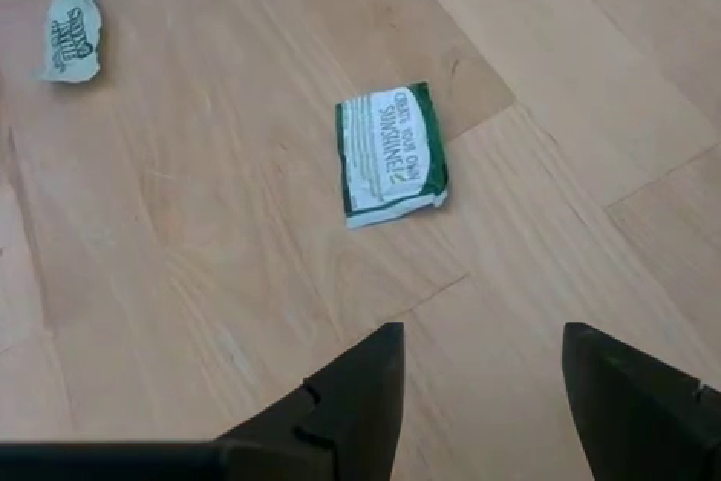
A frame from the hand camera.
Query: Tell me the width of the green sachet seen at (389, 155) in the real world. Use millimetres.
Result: 37 millimetres.
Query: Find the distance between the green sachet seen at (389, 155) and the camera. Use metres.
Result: 0.173 metres.
